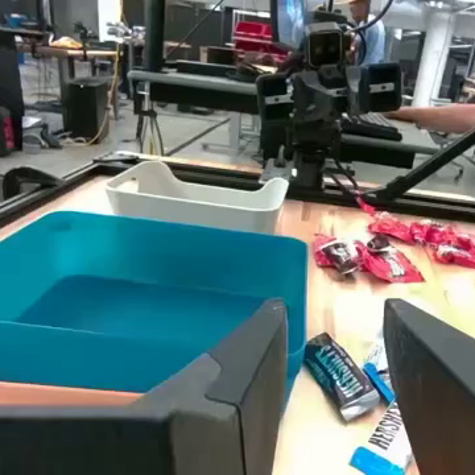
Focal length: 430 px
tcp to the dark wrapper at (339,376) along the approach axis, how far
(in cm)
roughly 17.4 cm
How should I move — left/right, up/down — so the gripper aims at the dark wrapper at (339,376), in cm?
right 2.1 cm; down 15.1 cm
